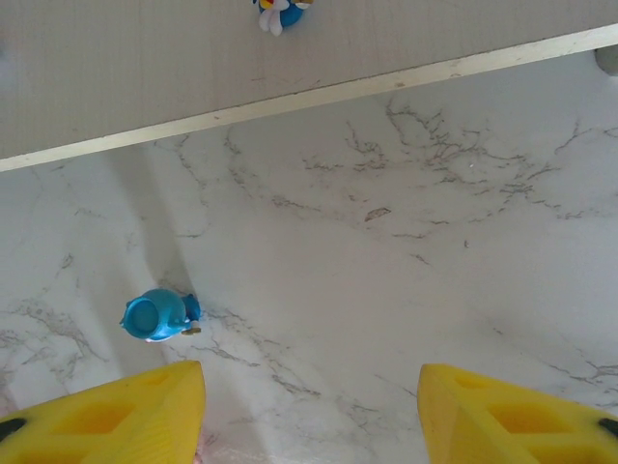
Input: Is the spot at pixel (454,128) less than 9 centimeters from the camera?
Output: No
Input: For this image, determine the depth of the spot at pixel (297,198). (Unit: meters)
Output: ~0.225 meters
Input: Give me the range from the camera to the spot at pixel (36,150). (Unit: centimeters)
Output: ~20.3 centimeters
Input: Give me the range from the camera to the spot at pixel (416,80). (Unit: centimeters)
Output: ~15.5 centimeters
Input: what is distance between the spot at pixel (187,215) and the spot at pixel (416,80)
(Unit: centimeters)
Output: ~16.1 centimeters
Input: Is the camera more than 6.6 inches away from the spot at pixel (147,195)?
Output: Yes
